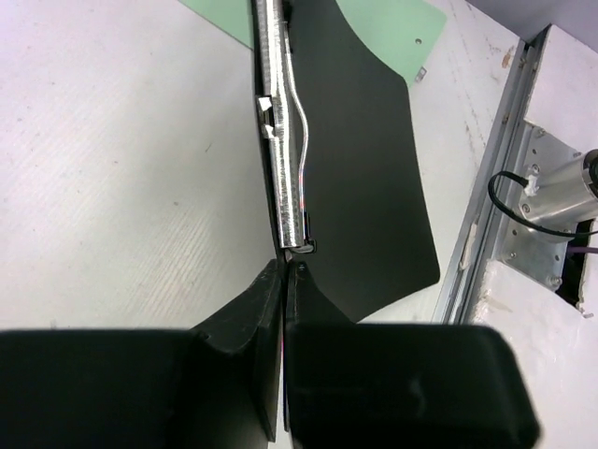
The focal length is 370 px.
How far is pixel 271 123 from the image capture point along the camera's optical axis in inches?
4.60

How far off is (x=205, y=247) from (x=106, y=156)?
11.8 cm

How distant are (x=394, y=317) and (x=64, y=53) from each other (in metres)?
0.395

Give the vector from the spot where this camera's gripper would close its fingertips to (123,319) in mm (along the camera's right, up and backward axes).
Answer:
(-135, -55, -138)

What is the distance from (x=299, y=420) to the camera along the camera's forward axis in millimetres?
30

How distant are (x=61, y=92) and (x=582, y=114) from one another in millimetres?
628

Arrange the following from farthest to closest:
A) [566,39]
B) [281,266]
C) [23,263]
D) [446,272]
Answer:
[566,39] > [446,272] > [23,263] > [281,266]

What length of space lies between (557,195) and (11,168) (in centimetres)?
52.0

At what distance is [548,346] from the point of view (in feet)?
1.255

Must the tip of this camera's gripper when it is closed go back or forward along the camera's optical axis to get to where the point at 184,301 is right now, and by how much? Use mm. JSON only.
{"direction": "forward", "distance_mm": 154}

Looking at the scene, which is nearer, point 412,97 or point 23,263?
point 23,263

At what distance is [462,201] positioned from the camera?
0.412 meters

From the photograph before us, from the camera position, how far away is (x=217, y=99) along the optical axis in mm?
362

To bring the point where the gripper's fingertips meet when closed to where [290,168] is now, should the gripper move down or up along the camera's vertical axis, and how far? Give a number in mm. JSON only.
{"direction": "up", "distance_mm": 36}

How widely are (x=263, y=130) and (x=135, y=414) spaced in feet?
0.326

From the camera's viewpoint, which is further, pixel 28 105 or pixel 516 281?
pixel 516 281

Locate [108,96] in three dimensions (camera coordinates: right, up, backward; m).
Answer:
(-0.178, 0.122, -0.333)

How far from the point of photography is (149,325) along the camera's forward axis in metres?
0.291

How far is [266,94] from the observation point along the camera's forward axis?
11.6 cm

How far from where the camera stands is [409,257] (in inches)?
14.21

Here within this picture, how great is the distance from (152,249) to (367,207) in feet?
0.624

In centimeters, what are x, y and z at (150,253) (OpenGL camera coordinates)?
(-12.7, -2.0, -30.7)

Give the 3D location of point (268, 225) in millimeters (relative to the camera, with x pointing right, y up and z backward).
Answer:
(-31, 3, -341)

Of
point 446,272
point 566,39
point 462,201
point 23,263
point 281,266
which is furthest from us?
point 566,39

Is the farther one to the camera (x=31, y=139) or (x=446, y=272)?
(x=446, y=272)

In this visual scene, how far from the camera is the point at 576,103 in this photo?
50.0cm

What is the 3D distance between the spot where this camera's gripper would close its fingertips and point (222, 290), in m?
0.179
